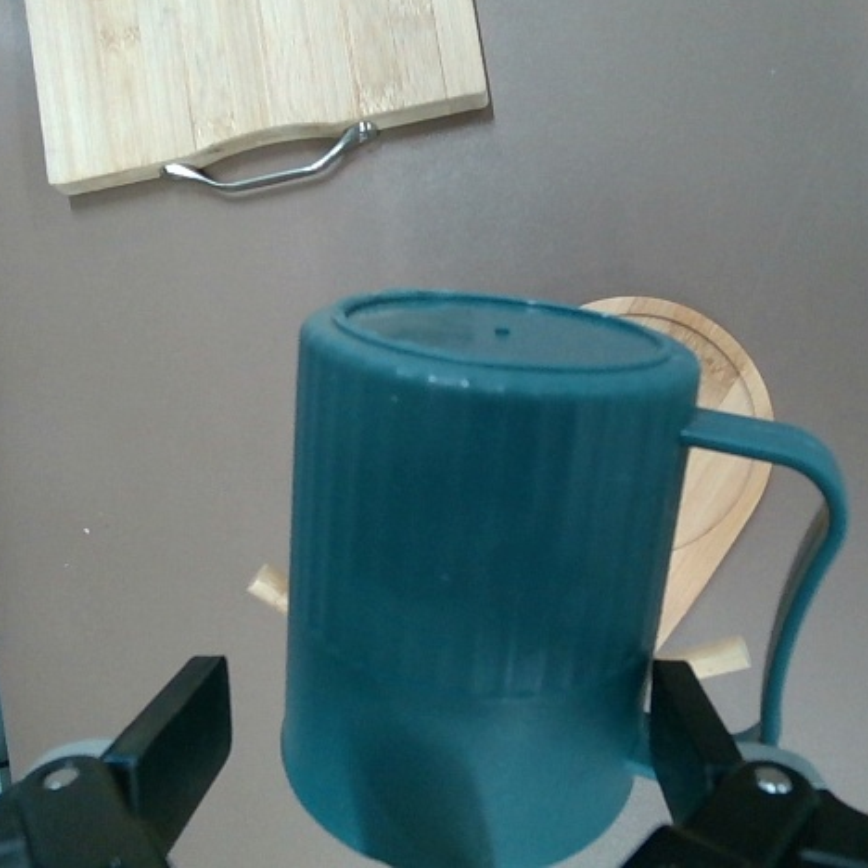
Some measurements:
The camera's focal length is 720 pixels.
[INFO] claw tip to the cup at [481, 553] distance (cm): 6.6
